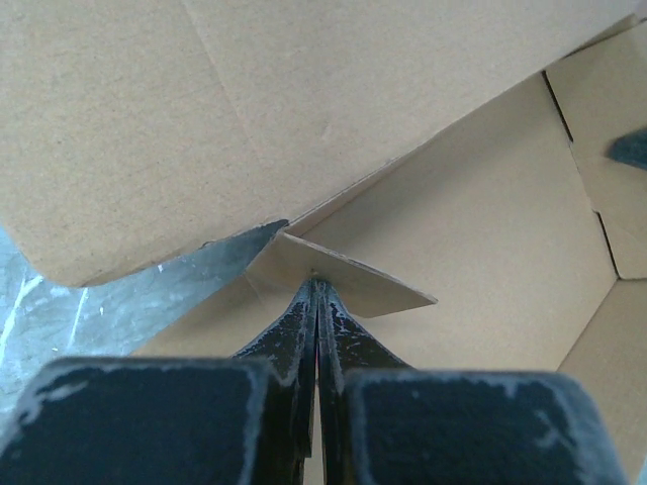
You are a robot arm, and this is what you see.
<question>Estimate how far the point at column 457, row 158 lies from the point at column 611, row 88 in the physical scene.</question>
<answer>Around 0.105 m</answer>
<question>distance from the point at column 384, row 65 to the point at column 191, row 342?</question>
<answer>Around 0.178 m</answer>
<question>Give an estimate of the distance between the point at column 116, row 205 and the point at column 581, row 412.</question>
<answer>Around 0.105 m</answer>
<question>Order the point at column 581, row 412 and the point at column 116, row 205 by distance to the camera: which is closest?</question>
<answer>The point at column 581, row 412</answer>
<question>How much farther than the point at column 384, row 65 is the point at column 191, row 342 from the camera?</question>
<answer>Around 0.090 m</answer>
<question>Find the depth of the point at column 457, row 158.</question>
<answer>Around 0.280 m</answer>
